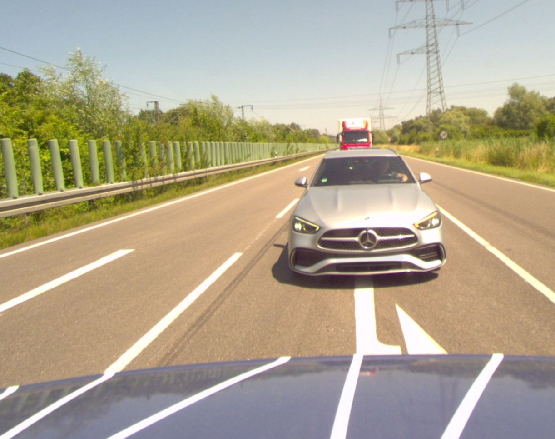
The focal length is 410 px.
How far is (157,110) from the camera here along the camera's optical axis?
64.6 m

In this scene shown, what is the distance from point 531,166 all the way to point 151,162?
15.9m

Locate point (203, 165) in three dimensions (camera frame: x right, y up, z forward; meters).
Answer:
(-3.08, 2.47, 18.98)

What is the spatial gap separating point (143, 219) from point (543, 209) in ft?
31.6

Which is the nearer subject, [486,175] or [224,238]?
[224,238]

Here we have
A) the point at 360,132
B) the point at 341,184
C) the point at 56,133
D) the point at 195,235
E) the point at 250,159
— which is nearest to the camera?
the point at 341,184

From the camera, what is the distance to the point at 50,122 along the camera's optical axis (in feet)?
49.7

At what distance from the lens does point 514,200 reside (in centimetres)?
1001

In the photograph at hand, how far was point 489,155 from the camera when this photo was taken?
2266 cm

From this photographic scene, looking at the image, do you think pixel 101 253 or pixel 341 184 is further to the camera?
pixel 101 253

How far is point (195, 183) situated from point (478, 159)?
18.2m

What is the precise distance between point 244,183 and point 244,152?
6.60 metres

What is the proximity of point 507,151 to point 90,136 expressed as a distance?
19.6 m

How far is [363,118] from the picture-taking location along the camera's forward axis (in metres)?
31.5

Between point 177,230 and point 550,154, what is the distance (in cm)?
1635

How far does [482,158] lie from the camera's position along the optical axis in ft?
83.4

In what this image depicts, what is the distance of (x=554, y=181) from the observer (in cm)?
1223

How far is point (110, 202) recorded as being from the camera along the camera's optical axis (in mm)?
12999

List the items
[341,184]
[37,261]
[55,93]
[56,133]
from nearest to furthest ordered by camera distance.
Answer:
[341,184] → [37,261] → [56,133] → [55,93]

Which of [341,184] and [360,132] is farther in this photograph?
[360,132]

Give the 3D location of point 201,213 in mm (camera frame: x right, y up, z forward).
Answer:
(-1868, 238, 11632)

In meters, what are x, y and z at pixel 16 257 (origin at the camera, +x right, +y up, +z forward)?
(-4.24, -0.52, 8.17)

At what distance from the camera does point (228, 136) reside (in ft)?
97.9
